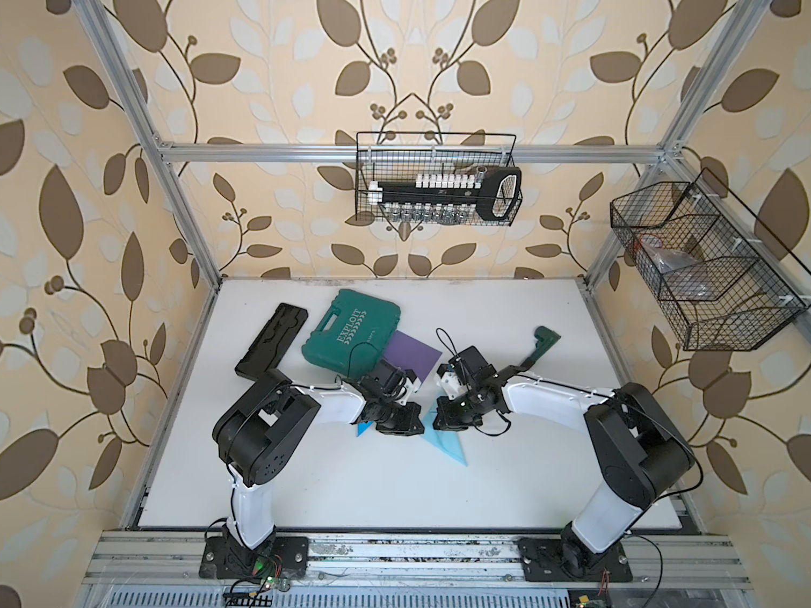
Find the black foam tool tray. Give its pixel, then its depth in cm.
(265, 355), 103.6 cm
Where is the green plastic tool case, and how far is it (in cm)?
(353, 336), 103.6 cm
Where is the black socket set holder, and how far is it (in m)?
(491, 193), 0.856 m
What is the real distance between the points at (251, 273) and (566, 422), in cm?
101.9
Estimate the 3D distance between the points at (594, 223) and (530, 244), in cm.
17.2
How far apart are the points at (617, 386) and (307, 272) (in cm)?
92.0
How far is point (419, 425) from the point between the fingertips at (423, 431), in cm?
2.5
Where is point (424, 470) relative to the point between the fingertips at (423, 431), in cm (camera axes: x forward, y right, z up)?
-1.1, 0.1, -8.6
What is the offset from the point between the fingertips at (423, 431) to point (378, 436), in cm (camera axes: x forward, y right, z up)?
-3.5, -10.4, -0.1
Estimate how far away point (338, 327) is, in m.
1.058
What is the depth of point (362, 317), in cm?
106.9
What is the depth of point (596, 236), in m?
1.142
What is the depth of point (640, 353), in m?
1.060
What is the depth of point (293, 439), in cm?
50.1
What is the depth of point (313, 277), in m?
1.264
